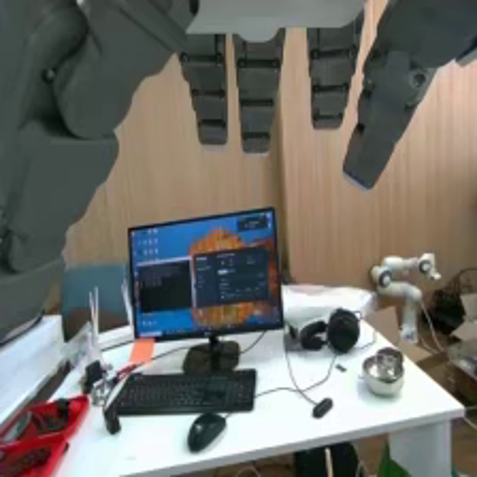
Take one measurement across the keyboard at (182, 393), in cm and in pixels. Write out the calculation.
Real span ≈ 43.0 cm
Endpoints: (119, 395), (253, 391)
Span in pixels = √((253 − 119)² + (395 − 391)²) = 134 px
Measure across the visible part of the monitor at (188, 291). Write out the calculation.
Real span ≈ 54.6 cm
Endpoints: (132, 296), (280, 285)
Span in pixels = √((280 − 132)² + (296 − 285)²) = 148 px
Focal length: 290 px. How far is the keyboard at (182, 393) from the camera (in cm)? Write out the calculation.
Distance = focal length × real span ÷ span in pixels = 290 × 43.0 ÷ 134 = 93.1 cm
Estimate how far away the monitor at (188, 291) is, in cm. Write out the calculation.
Distance = focal length × real span ÷ span in pixels = 290 × 54.6 ÷ 148 = 107.0 cm
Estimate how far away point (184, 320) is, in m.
1.059
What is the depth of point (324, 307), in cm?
112.2
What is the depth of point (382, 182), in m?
2.646
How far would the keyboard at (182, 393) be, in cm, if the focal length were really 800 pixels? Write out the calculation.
Distance = focal length × real span ÷ span in pixels = 800 × 43.0 ÷ 134 = 256.7 cm
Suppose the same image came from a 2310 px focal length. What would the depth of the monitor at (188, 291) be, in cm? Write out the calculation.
Distance = focal length × real span ÷ span in pixels = 2310 × 54.6 ÷ 148 = 852.2 cm
